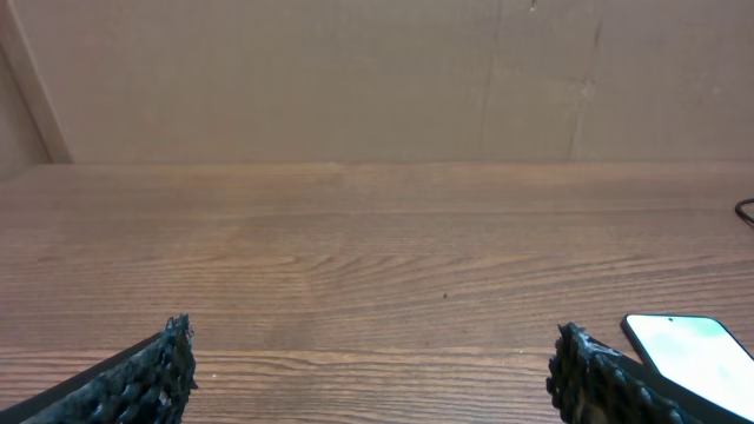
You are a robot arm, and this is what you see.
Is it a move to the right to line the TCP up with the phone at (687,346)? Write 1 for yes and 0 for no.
1

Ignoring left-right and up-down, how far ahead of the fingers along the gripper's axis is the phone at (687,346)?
14.4 cm

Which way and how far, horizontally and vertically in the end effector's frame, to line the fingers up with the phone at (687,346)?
right: 23.6 cm; down: 14.6 cm

